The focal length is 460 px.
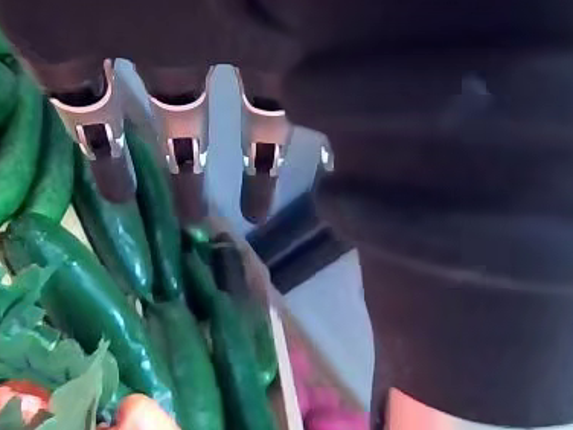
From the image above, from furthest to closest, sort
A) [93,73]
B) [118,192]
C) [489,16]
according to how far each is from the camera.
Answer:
1. [118,192]
2. [93,73]
3. [489,16]

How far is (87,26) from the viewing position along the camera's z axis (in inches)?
3.33

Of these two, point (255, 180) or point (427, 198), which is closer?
point (427, 198)

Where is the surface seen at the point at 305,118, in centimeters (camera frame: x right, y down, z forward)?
(0.3, -1.4, 6.9)

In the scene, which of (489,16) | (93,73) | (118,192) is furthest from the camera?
(118,192)

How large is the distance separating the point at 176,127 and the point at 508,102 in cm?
13.4

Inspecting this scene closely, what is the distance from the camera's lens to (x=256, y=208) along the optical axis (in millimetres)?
217

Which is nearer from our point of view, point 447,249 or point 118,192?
point 447,249

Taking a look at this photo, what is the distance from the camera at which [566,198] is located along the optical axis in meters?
0.051

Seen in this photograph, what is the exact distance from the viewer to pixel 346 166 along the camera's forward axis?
64 millimetres

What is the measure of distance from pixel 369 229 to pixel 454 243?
1.1cm

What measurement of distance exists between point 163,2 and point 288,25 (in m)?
0.022

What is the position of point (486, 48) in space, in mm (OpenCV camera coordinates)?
(21, -17, 51)

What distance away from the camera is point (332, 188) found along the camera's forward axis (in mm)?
66

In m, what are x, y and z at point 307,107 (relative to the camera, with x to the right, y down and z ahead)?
(0.003, -0.015, 0.067)

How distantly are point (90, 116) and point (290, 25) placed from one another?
10.1 centimetres

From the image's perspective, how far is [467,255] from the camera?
54 millimetres

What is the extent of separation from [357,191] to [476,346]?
0.027 metres

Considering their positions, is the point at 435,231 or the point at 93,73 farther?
the point at 93,73

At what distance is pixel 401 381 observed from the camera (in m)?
0.073

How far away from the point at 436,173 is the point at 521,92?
0.038 ft

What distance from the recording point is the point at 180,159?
0.617ft

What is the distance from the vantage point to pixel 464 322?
6.0cm
